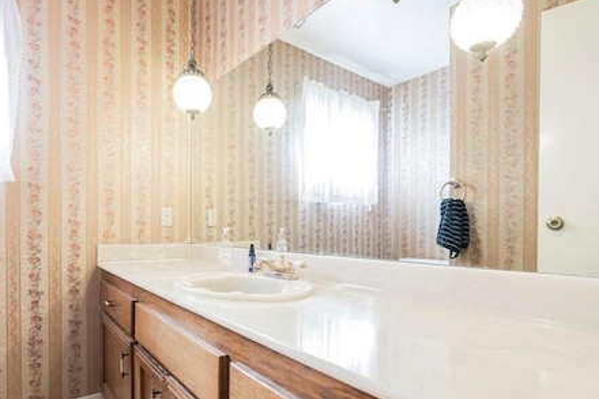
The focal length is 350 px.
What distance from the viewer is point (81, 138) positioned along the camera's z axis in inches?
69.1

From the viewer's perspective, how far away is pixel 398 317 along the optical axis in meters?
0.79

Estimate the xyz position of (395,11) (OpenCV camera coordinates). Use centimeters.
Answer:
(29, -58, 123)

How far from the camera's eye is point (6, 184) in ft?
4.94

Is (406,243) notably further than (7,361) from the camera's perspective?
No

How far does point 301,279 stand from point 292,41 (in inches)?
40.7

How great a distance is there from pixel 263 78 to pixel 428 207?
1067mm

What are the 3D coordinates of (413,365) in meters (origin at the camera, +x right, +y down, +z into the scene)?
(0.16, 0.24, 0.51)

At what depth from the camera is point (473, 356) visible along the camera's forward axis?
566 mm

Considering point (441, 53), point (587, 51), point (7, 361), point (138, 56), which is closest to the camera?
point (587, 51)

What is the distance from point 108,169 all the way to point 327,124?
124 centimetres

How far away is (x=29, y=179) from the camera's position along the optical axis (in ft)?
5.16

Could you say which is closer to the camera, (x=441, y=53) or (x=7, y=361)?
(x=441, y=53)

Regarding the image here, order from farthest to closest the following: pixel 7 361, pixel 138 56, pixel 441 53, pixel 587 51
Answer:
pixel 138 56 > pixel 7 361 > pixel 441 53 > pixel 587 51

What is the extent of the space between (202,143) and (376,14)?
1.22 meters

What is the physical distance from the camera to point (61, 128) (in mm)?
1698

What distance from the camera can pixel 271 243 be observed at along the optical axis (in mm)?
1611

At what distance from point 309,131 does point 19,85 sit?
1434 millimetres

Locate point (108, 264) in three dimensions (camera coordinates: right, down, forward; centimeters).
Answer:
(-103, 35, 170)

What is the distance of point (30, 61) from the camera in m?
1.63

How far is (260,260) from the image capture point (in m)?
1.44

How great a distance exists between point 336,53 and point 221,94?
32.7 inches

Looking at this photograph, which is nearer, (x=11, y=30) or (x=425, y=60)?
(x=425, y=60)
